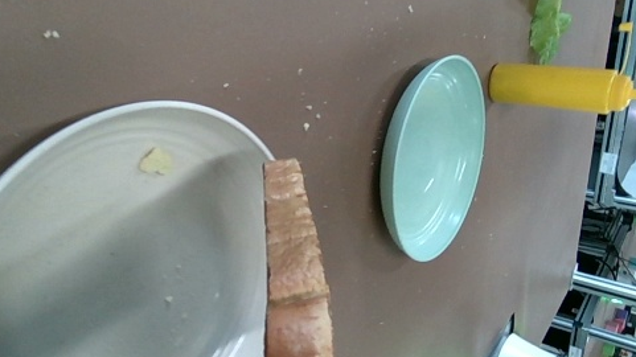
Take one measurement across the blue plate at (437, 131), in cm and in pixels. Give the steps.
True size ≈ 19.7 cm
Edges: (414, 258), (451, 55)
Apparent size = √((451 - 414)² + (258 - 55)²) = 206 px
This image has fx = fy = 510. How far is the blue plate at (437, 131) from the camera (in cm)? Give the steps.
Distance = focal length × true size / apparent size = 510 × 19.7 / 206 = 48.8 cm
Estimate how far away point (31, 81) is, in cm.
21.1
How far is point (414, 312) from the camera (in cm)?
59.3
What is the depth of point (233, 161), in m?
0.292
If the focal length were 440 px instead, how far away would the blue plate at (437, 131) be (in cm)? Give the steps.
Distance = focal length × true size / apparent size = 440 × 19.7 / 206 = 42.1 cm
